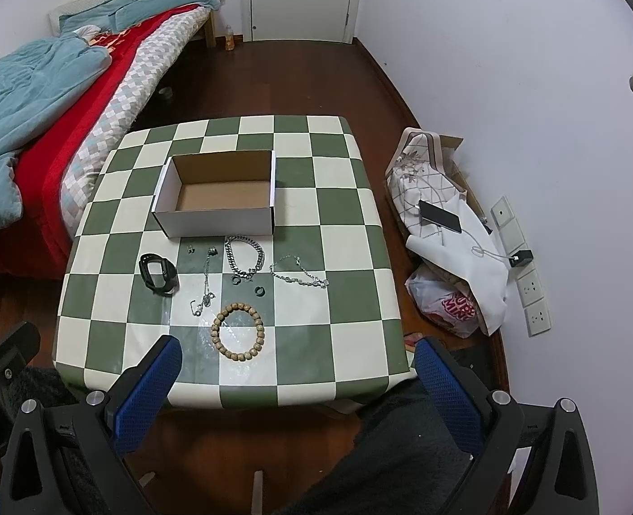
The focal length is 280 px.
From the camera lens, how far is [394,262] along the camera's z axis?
3.054 ft

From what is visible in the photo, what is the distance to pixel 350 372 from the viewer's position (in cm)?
34.1

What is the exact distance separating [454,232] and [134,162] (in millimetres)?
856

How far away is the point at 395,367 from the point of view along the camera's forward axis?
1.149 feet

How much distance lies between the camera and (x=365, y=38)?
5.328ft

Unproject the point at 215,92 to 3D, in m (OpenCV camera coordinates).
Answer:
(-0.566, -0.956, 1.318)

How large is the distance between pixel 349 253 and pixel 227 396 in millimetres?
268

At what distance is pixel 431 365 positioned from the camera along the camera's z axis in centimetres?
9.6

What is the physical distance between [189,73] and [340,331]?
1.926 m

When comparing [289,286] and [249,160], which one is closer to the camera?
[289,286]

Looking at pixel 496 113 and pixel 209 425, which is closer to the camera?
pixel 209 425

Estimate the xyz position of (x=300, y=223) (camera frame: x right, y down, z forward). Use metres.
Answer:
(-0.025, -0.054, 0.437)

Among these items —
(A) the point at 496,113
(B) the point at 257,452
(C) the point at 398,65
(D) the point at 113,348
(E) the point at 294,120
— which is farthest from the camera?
(C) the point at 398,65

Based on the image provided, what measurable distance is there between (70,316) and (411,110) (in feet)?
5.163

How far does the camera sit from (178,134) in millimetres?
514

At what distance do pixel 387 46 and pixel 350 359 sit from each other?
1.821m

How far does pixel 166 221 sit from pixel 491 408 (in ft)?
1.360

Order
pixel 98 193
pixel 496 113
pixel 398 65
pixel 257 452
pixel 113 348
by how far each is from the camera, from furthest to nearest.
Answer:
1. pixel 398 65
2. pixel 496 113
3. pixel 257 452
4. pixel 98 193
5. pixel 113 348

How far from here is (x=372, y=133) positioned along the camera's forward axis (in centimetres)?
125.3

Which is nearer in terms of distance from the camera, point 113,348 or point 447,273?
point 113,348

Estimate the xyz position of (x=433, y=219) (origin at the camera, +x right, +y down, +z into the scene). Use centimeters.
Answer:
(34.9, -11.3, 77.2)

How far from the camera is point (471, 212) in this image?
81.6 cm

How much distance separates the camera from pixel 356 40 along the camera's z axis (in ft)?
5.917
